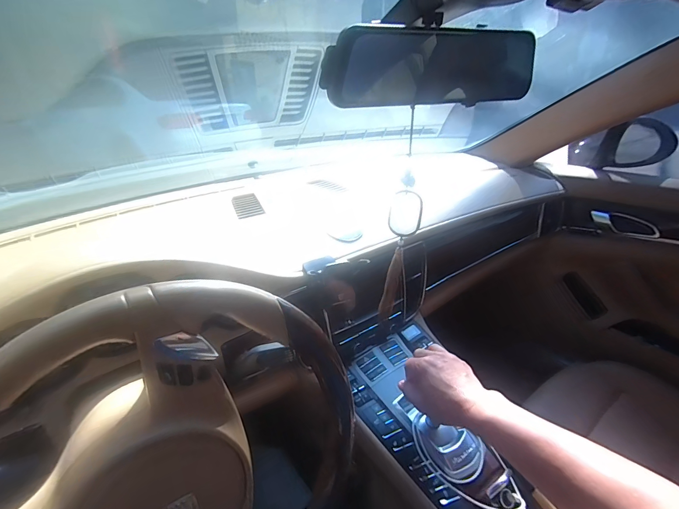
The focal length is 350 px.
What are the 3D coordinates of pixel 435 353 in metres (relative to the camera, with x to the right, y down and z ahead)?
(0.144, 0.149, 0.525)

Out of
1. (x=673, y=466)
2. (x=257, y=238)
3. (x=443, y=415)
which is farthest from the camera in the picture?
(x=673, y=466)

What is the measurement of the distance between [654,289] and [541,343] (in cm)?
36.2

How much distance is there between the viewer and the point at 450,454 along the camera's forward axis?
0.56 metres

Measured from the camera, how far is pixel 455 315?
48.44 inches

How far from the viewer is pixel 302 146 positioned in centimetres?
95.0

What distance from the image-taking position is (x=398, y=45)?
0.35 metres

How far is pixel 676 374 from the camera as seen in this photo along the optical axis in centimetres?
89.0

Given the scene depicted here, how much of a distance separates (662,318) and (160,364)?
1.12 metres

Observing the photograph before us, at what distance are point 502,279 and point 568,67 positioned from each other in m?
0.63

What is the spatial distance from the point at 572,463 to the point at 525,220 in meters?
0.79

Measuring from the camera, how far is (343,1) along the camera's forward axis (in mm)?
686

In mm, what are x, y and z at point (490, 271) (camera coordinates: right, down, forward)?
(507, 58, 1181)

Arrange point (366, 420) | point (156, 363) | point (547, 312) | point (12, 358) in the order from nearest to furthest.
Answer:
point (12, 358), point (156, 363), point (366, 420), point (547, 312)

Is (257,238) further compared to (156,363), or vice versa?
(257,238)

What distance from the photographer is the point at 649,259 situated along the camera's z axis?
938mm

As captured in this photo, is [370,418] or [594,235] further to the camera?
[594,235]

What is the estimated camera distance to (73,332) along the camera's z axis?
243mm

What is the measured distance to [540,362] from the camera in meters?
1.13

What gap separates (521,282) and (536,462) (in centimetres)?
86.7

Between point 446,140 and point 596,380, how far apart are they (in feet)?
2.65

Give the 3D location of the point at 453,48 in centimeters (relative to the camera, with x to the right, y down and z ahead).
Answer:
(12.1, -21.8, 37.1)

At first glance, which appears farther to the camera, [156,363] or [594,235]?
[594,235]
